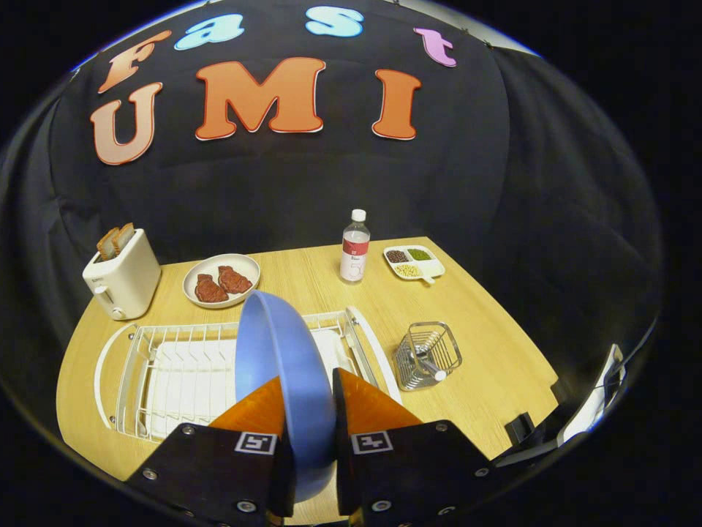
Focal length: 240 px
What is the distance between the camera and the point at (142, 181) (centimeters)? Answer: 46
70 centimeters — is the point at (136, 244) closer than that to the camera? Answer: Yes.
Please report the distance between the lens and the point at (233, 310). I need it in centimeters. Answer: 44
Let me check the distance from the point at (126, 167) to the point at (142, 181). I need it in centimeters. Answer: 9
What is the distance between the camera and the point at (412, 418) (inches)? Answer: 3
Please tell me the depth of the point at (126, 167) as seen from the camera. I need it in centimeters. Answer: 41
